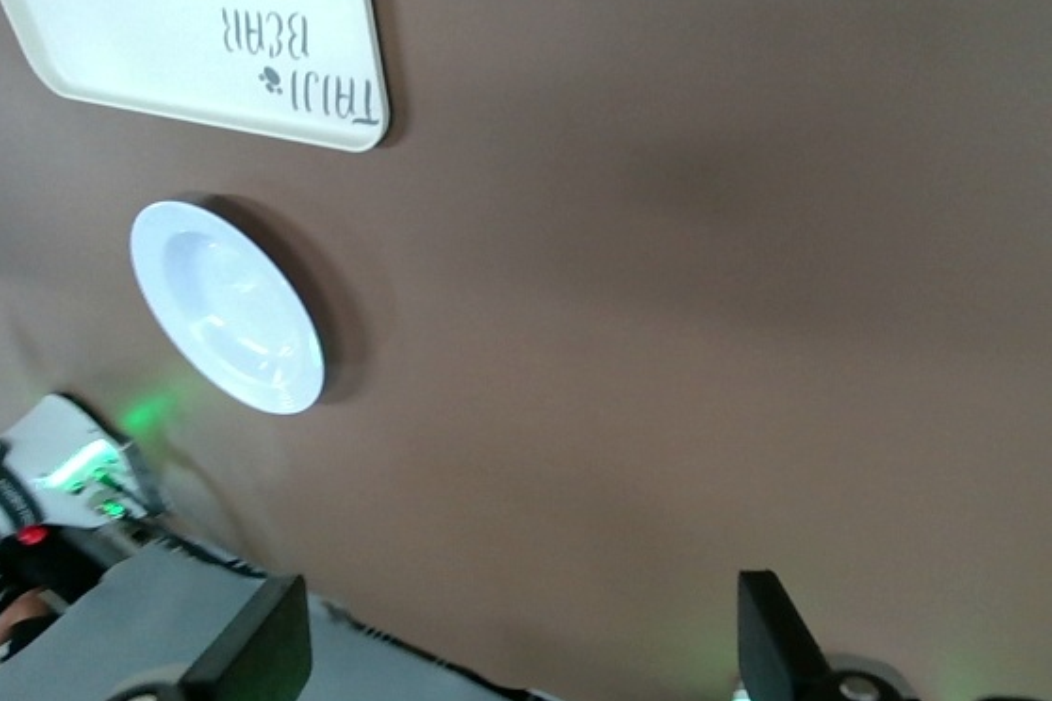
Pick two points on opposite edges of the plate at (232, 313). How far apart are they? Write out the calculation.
Actual size ≈ 21.5 cm
Edges: (147, 207), (306, 406)
Size in pixels = √((306 - 147)² + (406 - 207)²) = 255 px
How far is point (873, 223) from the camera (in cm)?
37.5
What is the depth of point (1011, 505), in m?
0.424
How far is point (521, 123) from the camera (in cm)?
44.2
